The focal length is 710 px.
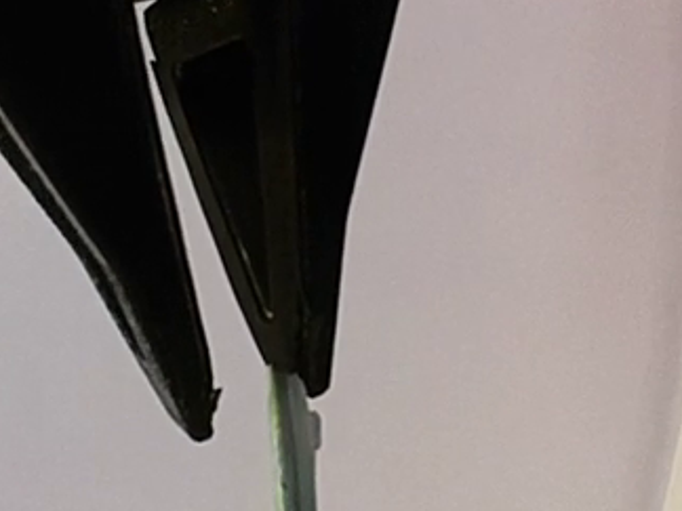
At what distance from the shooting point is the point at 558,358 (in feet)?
1.749

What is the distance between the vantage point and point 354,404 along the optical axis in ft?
1.823

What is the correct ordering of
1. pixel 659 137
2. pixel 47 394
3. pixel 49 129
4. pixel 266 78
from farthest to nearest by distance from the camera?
pixel 47 394, pixel 659 137, pixel 266 78, pixel 49 129

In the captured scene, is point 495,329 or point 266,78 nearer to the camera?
point 266,78

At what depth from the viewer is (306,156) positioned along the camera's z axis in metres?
0.095

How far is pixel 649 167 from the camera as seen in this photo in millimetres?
512

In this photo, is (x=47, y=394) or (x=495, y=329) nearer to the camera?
(x=495, y=329)

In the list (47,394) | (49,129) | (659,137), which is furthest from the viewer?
(47,394)

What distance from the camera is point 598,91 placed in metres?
0.512

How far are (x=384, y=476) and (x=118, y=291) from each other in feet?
1.663

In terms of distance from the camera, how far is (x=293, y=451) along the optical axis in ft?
0.296

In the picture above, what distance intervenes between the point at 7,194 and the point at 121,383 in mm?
190

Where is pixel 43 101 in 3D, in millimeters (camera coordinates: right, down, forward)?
(-31, -16, 69)

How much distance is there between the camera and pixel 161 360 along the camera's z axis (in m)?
0.093

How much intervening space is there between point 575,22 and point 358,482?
403mm

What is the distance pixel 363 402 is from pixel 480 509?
134 millimetres

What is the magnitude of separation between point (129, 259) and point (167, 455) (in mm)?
529

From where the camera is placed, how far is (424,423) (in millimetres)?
550

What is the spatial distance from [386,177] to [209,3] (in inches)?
17.26

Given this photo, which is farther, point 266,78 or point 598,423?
point 598,423

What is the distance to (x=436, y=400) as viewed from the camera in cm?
54.7

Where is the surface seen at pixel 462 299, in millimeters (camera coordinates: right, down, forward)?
(92, 34, 539)

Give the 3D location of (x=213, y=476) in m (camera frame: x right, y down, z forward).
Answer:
(-0.104, 0.185, 0.568)
